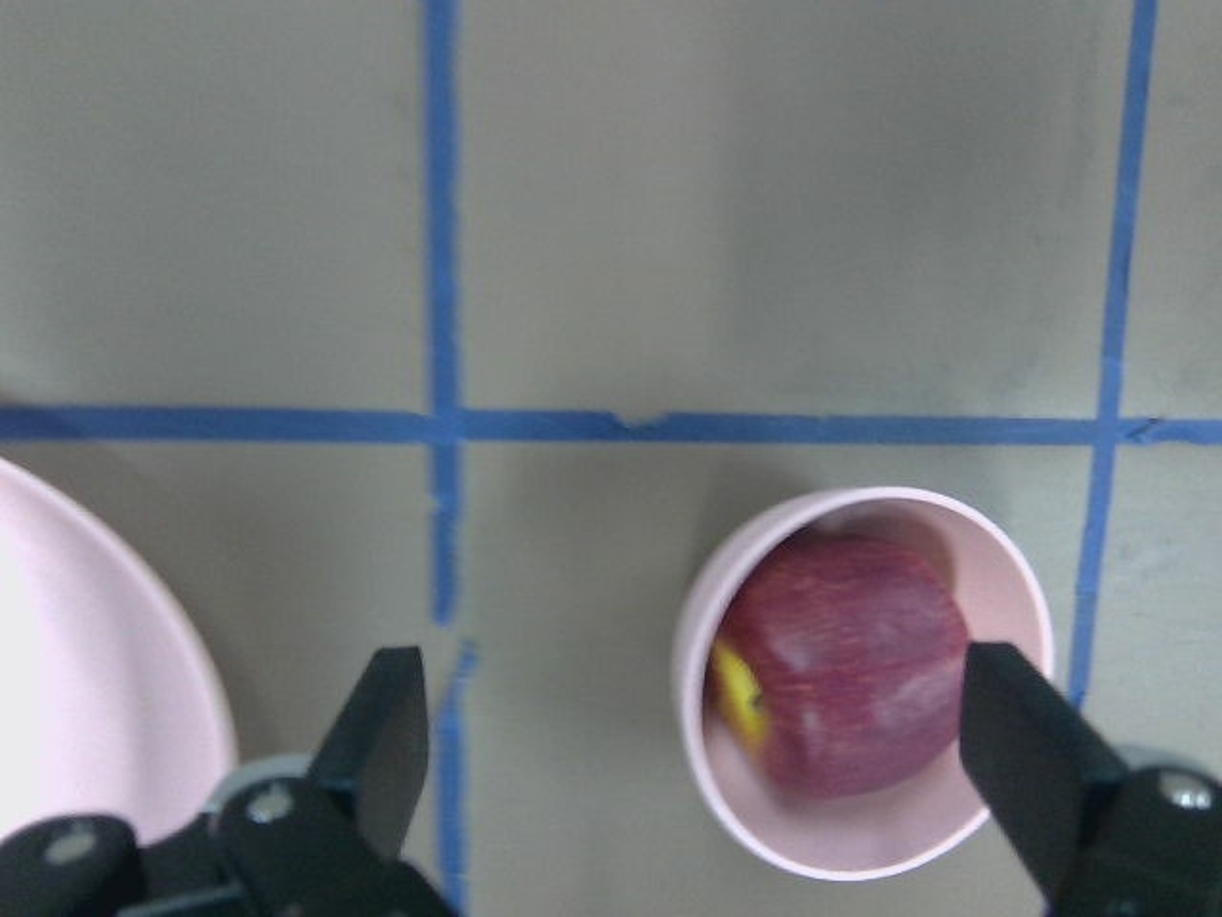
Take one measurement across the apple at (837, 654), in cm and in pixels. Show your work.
Physical span ~ 7.6 cm
Endpoints: (823, 798), (850, 537)
Apparent span = sqrt((850 - 823)**2 + (798 - 537)**2) = 262 px
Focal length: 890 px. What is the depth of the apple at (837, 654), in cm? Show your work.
Depth = focal length * physical span / apparent span = 890 * 7.6 / 262 = 25.8 cm
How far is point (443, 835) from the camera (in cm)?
29.3
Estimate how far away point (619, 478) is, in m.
0.29
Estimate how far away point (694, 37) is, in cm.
27.5
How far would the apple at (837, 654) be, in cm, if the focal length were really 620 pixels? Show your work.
Depth = focal length * physical span / apparent span = 620 * 7.6 / 262 = 18.0 cm
